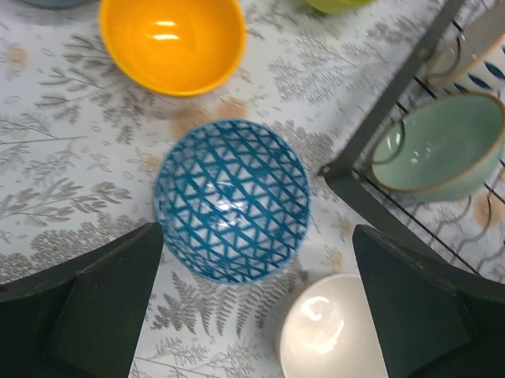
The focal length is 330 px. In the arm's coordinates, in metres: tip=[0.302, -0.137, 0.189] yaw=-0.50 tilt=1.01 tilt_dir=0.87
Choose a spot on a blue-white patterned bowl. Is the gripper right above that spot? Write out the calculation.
Blue-white patterned bowl: at (232, 189)
Spot straight below the gripper: (214, 228)
Gap right in the image: about 0.015 m
Gap up in the image: about 0.033 m
Image right, in the arm's axes = (cos(yaw), sin(yaw)) = (cos(-0.50), sin(-0.50)) = (0.878, -0.479)
Image up, in the arm's axes = (-sin(yaw), cos(yaw)) = (0.479, 0.878)
Move = gap right * image right + gap up * image up = 0.015 * (0.878, -0.479) + 0.033 * (0.479, 0.878) = (0.029, 0.022) m
Goal = tip + move = (0.302, -0.137) + (0.029, 0.022) = (0.331, -0.115) m
Length of the move = sqrt(0.029^2 + 0.022^2) = 0.036 m
Lined up (within 0.02 m)? 0.036 >= 0.02, so no
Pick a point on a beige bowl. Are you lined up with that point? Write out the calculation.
Beige bowl: at (329, 347)
Spot straight below the gripper: (214, 228)
Gap right in the image: about 0.126 m
Gap up in the image: about -0.123 m
Image right, in the arm's axes = (cos(yaw), sin(yaw)) = (cos(-0.50), sin(-0.50)) = (0.878, -0.479)
Image up, in the arm's axes = (-sin(yaw), cos(yaw)) = (0.479, 0.878)
Move = gap right * image right + gap up * image up = 0.126 * (0.878, -0.479) + (-0.123) * (0.479, 0.878) = (0.052, -0.168) m
Goal = tip + move = (0.302, -0.137) + (0.052, -0.168) = (0.354, -0.305) m
Length of the move = sqrt(0.052^2 + (-0.168)^2) = 0.176 m
Lined up (within 0.02 m)? 0.176 >= 0.02, so no
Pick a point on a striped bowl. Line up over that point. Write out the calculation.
Striped bowl: at (492, 52)
Spot straight below the gripper: (214, 228)
Gap right in the image: about 0.226 m
Gap up in the image: about 0.151 m
Image right, in the arm's axes = (cos(yaw), sin(yaw)) = (cos(-0.50), sin(-0.50)) = (0.878, -0.479)
Image up, in the arm's axes = (-sin(yaw), cos(yaw)) = (0.479, 0.878)
Move = gap right * image right + gap up * image up = 0.226 * (0.878, -0.479) + 0.151 * (0.479, 0.878) = (0.271, 0.024) m
Goal = tip + move = (0.302, -0.137) + (0.271, 0.024) = (0.573, -0.113) m
Length of the move = sqrt(0.271^2 + 0.024^2) = 0.272 m
Lined up already (within 0.02 m)? 0.272 >= 0.02, so no
